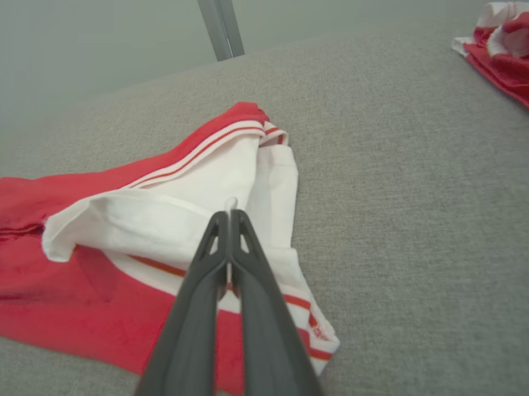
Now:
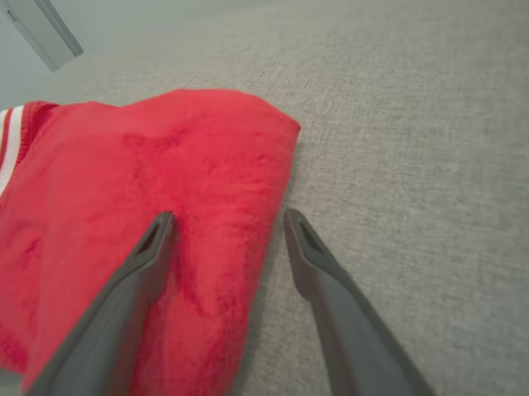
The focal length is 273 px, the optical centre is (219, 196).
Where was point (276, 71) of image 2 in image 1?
[118, 133]
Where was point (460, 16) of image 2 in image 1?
[207, 91]
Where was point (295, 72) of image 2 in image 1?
[127, 132]
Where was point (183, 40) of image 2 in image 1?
[67, 118]
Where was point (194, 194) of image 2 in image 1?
[60, 201]
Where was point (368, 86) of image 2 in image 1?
[158, 135]
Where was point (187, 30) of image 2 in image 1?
[71, 110]
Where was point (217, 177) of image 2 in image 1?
[71, 191]
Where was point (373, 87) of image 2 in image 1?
[160, 135]
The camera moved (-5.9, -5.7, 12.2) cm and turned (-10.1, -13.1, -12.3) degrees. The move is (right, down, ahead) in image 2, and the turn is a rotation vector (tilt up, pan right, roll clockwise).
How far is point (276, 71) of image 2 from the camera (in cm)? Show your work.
Same point in image 1: (118, 133)
Lens distortion: small
Corrected for the turn = (118, 133) rotated by (10.1, 13.1, 12.3) degrees = (201, 70)
Shift in x = 201 - 276 = -75 px
Pixels from centre = 201 - 219 = -18 px
Depth = (focal length · move right - pixels from centre · move ahead) / shift = (273 · (-5.9) - (-18) · 12.2) / (-75) = (-1610.7 - (-219.6)) / (-75) = -1391.1 / (-75) = 18.5 cm
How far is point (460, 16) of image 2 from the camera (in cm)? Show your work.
Same point in image 1: (207, 91)
Lens distortion: too large to triangulate
Estimated depth ≈ 15.5 cm
